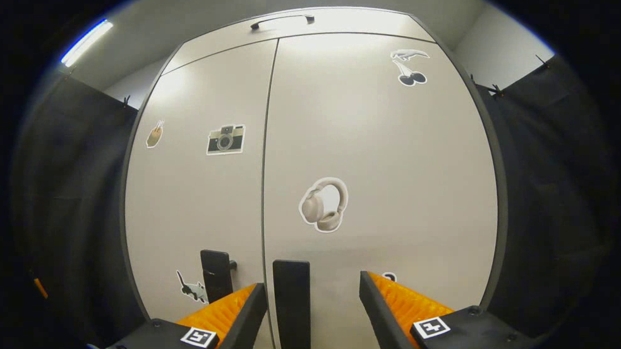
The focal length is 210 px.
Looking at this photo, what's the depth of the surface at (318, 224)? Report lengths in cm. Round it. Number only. 18
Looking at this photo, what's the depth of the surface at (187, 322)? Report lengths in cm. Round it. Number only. 7
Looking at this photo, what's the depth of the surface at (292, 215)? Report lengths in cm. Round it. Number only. 19
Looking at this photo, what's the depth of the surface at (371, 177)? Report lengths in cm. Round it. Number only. 18
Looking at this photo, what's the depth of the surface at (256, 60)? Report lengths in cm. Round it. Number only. 25
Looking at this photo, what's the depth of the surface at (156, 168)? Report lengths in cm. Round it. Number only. 22
